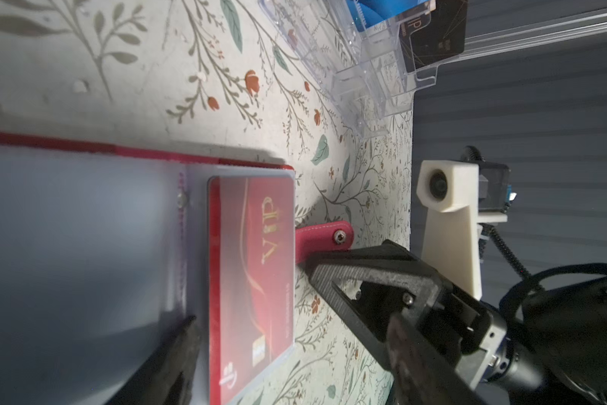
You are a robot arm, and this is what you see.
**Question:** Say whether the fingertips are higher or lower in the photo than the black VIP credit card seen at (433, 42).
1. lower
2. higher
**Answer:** 1.

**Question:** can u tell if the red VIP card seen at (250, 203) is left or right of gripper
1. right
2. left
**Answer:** 2.

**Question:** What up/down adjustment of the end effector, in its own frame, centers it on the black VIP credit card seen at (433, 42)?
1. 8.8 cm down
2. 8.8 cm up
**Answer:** 2.

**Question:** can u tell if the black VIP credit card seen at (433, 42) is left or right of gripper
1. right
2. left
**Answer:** 1.

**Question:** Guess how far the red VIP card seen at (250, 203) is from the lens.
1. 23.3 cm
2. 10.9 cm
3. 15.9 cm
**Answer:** 2.

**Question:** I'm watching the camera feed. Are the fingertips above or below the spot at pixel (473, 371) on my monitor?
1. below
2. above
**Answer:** 2.

